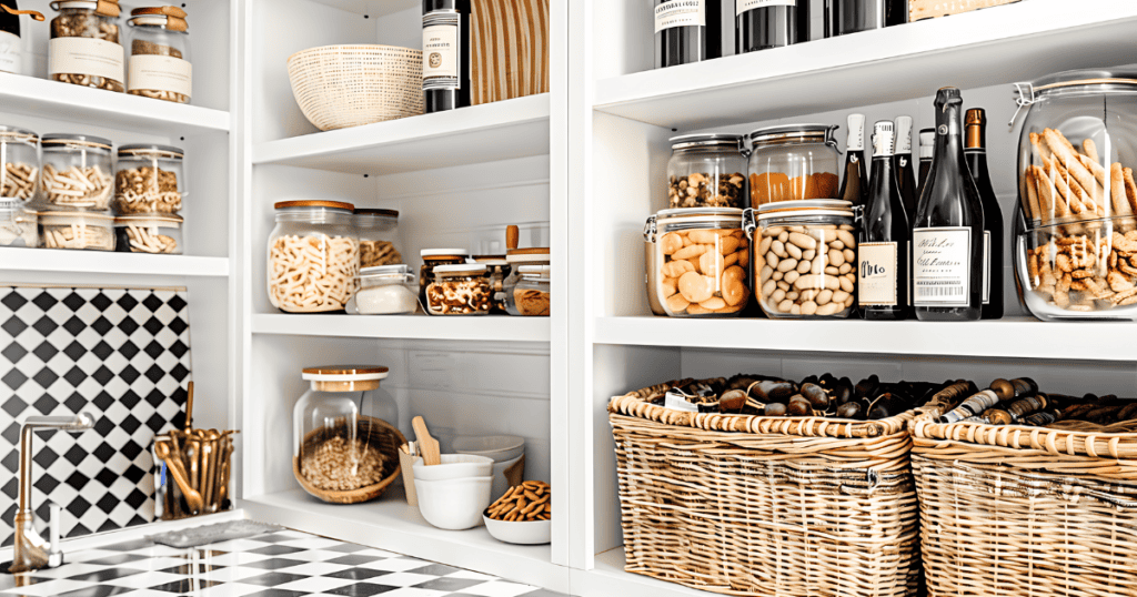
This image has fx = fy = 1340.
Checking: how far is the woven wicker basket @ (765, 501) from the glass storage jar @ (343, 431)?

About 87 centimeters.

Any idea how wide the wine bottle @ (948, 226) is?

About 8 centimeters.

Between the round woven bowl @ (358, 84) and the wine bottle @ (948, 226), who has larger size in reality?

The wine bottle.

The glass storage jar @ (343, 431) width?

About 19 centimeters.

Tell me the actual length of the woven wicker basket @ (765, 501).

About 39 centimeters.

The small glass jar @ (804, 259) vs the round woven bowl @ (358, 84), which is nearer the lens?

The small glass jar.

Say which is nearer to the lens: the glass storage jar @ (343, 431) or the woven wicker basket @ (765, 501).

The woven wicker basket.

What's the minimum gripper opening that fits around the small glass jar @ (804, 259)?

About 13 centimeters.

